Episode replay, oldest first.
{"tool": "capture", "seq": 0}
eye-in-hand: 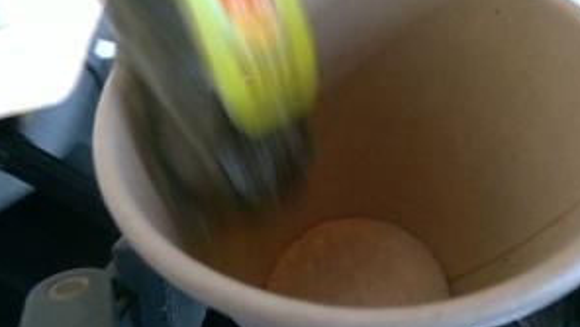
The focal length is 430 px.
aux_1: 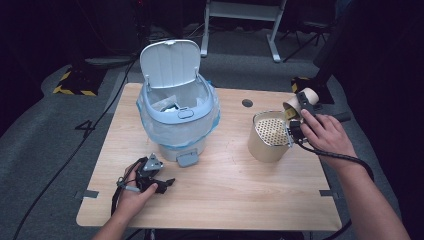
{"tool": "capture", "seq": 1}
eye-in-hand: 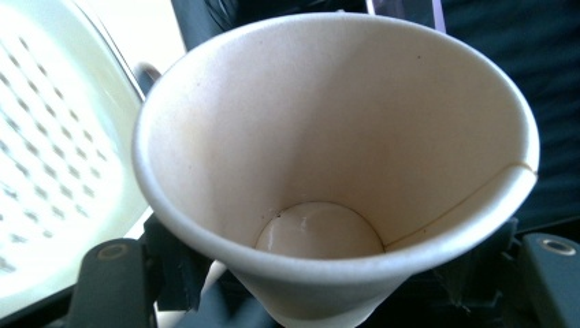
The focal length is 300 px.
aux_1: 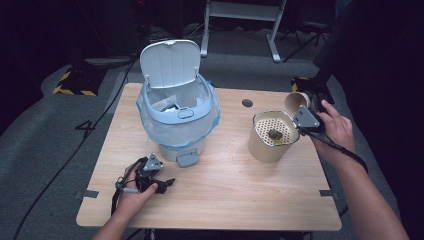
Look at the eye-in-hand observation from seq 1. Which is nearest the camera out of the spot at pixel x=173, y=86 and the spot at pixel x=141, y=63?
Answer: spot at pixel x=173, y=86
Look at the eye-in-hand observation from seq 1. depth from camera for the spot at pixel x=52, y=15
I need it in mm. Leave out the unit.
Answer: 249
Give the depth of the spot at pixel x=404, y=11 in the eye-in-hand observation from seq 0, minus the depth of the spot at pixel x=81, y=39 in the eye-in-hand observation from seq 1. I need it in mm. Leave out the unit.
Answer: -179
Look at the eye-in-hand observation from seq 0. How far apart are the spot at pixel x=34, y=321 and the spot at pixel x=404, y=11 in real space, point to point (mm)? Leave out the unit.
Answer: 87
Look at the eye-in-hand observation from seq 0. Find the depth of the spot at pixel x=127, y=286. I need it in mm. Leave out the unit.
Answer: 72
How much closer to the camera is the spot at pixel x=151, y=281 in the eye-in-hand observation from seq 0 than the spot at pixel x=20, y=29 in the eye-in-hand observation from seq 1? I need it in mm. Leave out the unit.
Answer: 157
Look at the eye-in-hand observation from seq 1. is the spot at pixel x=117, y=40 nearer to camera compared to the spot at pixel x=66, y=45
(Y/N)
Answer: N
